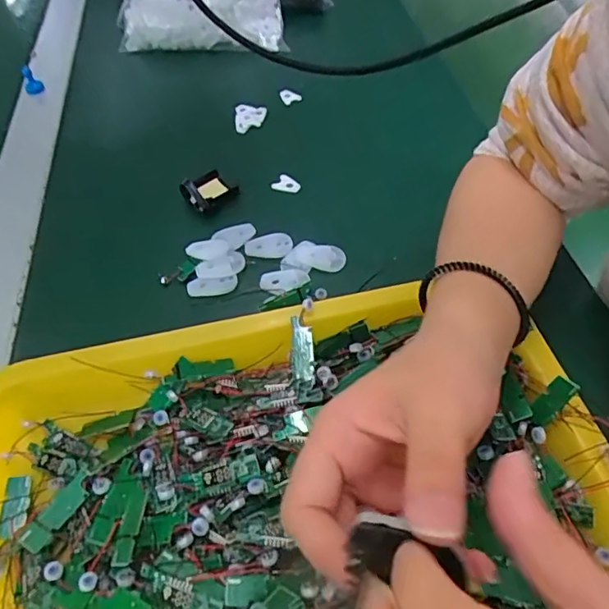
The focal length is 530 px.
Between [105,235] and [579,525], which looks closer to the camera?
[579,525]

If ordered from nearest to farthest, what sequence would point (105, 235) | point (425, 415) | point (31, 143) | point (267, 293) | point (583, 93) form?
point (425, 415), point (583, 93), point (267, 293), point (31, 143), point (105, 235)

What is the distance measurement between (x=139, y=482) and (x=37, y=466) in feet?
0.223

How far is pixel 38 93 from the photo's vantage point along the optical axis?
58.5 centimetres

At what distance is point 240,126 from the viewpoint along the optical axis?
0.511 metres

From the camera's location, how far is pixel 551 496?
256 mm

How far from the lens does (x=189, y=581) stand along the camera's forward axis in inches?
9.40

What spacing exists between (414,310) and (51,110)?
0.529m

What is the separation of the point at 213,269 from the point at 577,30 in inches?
10.18

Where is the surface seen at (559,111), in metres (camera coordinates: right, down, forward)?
(0.132, -0.100, 0.272)

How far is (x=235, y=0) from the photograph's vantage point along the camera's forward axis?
1.927 ft

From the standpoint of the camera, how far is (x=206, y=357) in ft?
1.045

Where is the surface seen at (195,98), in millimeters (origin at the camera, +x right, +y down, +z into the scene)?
(-144, -273, 698)

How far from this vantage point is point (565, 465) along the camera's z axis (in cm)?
26.6

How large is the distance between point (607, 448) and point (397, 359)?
0.405 feet

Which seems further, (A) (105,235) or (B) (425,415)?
(A) (105,235)

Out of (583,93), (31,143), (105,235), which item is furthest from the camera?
(105,235)

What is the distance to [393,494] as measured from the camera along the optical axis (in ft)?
0.686

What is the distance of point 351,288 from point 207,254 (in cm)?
10.9

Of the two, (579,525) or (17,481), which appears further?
(17,481)

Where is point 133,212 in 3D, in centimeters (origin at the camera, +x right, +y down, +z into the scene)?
(-24.0, -13.0, 73.9)

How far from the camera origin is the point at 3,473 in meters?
0.293

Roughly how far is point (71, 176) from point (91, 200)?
41mm
